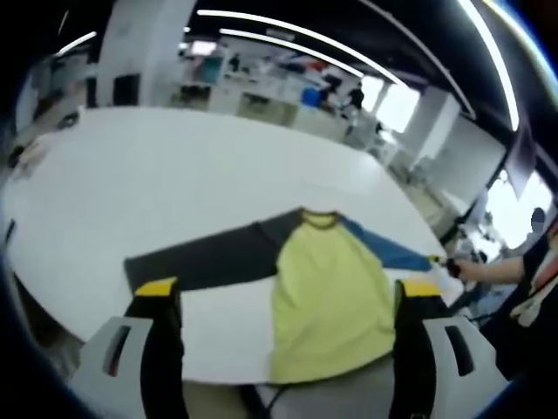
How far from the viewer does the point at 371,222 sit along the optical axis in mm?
622

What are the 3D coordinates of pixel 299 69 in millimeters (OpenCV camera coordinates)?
(393, -4135, 4606)

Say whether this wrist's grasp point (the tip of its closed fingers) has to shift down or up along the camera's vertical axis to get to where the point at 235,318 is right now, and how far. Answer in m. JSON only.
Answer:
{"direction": "down", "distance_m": 0.146}

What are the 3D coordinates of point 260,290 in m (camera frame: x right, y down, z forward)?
(-0.050, 0.164, 0.324)

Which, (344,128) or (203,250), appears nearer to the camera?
(203,250)

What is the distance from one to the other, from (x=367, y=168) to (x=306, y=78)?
5201mm

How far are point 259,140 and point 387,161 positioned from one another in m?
2.765

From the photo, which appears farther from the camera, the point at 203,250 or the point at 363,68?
the point at 363,68

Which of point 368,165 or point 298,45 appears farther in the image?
point 298,45

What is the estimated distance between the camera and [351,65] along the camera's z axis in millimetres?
4393

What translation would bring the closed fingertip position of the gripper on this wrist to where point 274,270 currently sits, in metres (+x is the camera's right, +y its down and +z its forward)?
(-0.023, 0.086, 0.242)

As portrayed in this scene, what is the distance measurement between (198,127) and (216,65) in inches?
63.79

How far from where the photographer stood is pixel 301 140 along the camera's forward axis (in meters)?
1.010

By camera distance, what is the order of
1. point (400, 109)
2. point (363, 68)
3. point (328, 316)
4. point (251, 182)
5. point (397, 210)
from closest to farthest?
point (328, 316)
point (251, 182)
point (397, 210)
point (400, 109)
point (363, 68)

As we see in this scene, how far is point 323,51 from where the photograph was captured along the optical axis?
4123mm

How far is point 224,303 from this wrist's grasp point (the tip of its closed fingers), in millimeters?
227

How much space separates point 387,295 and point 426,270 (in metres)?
0.292

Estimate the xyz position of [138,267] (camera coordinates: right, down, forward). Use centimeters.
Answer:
(-28.2, 12.0, 25.2)

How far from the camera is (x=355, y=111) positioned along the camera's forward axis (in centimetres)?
237.4

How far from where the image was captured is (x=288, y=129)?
1.081m

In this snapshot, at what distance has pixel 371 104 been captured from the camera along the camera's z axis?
187.18 inches

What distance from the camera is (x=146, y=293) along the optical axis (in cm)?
6.8

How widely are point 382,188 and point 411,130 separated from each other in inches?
160.41

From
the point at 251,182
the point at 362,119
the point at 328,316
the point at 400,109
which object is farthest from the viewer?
the point at 400,109

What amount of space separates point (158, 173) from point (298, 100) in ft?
7.653

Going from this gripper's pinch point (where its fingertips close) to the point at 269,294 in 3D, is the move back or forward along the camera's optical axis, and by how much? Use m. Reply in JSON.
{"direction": "forward", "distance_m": 0.198}

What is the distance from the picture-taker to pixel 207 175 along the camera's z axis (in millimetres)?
522
